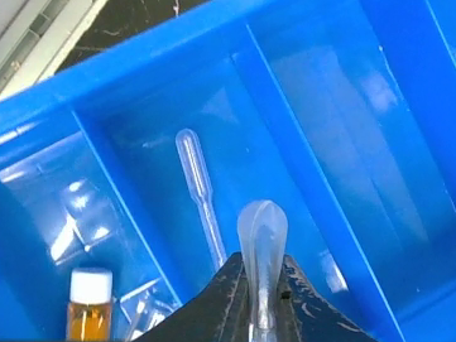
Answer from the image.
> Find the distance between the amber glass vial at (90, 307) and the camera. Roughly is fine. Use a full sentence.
From the viewpoint of this photo, the amber glass vial at (90, 307) is 0.25 m away.
